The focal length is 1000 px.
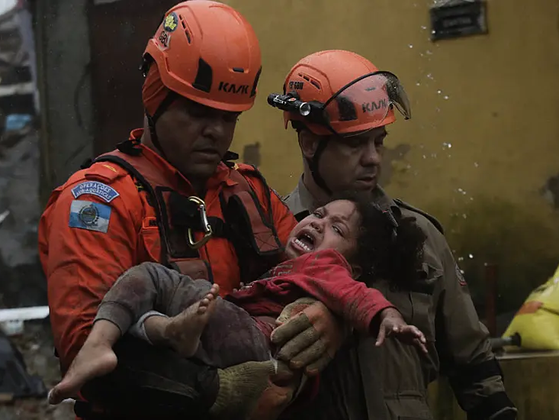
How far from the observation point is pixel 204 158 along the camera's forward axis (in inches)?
120

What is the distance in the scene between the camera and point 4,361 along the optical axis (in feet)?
20.1

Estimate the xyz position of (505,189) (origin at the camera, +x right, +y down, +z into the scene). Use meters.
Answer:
(1.36, -0.13, 5.99)

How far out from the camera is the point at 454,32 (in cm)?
601

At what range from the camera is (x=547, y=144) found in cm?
593

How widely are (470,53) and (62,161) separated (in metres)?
2.62

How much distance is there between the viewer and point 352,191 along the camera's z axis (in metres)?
3.72

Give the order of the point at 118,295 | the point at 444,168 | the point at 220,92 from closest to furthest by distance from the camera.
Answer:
the point at 118,295 < the point at 220,92 < the point at 444,168

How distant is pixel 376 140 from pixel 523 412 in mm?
1825

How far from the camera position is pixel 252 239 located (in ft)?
10.2

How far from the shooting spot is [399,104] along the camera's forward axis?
4040 mm

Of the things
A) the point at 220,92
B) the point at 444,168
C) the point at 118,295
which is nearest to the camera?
the point at 118,295

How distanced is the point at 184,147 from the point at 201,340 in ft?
2.11

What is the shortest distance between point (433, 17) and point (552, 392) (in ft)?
7.85

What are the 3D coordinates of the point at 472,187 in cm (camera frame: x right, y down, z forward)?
(117, -14, 603)

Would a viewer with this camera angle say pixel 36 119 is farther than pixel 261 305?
Yes

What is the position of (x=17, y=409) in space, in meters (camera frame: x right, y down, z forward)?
(-1.61, 1.22, 6.09)

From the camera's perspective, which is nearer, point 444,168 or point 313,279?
point 313,279

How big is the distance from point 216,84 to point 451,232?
330cm

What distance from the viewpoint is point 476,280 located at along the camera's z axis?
604 cm

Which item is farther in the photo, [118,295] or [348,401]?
[348,401]

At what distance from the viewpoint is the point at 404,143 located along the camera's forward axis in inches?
241

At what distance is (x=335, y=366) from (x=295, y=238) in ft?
1.64
